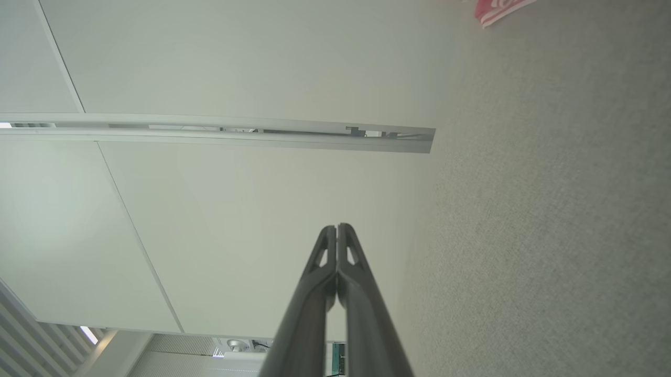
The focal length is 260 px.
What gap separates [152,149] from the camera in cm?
77.9

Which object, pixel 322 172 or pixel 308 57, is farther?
pixel 322 172

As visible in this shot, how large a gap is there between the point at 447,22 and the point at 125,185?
106.0 centimetres

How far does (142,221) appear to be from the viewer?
92.4cm

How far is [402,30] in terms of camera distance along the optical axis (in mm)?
601

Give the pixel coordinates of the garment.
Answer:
[498, 10]

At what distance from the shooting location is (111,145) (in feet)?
2.545

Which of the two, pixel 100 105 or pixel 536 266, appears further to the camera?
pixel 100 105

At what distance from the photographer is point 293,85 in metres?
0.675

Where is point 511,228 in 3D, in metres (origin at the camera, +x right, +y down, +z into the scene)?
(0.142, 0.015, 0.204)

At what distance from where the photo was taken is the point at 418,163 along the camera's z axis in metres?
0.772

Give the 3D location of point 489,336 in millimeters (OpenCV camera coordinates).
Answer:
(138, 113, 226)

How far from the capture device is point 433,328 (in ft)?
1.168

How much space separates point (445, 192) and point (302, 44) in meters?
0.526

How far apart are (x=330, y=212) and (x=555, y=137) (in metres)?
0.733

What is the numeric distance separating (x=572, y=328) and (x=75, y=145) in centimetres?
116.9

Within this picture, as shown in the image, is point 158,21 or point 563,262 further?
point 158,21

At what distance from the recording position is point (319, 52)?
63.2cm
